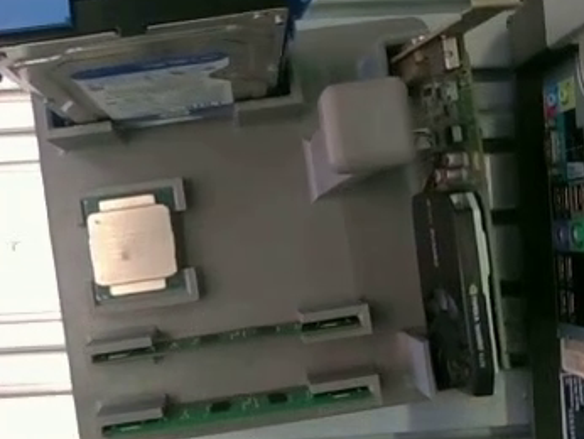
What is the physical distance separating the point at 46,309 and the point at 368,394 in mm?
177

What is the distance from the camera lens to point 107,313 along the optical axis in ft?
1.115

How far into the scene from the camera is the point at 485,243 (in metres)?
0.290

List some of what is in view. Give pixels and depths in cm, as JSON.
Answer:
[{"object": "upright expansion card", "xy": [461, 304], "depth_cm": 29.2}, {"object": "upright hard drive", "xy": [144, 66], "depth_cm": 24.4}, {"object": "square silvery processor", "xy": [137, 242], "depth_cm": 33.9}]

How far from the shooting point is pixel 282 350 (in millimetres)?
354

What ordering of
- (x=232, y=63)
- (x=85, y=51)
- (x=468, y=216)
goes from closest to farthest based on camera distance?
(x=85, y=51), (x=232, y=63), (x=468, y=216)

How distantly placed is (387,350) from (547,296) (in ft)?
0.293

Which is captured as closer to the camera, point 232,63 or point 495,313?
point 232,63

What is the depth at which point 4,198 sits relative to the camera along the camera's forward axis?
1.164 feet

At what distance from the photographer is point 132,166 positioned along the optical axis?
35.2 centimetres

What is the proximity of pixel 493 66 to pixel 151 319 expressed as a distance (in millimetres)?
233

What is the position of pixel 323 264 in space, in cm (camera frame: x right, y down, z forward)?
(1.6, 2.4, 35.8)

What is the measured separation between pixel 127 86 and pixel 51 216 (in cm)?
11.5

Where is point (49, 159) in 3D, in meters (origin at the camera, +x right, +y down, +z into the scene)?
(-0.130, -0.032, 0.352)

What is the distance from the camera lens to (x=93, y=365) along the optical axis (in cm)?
32.6

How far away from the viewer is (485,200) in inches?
11.43

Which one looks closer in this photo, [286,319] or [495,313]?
[495,313]

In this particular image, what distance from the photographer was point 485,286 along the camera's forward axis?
29.0 centimetres
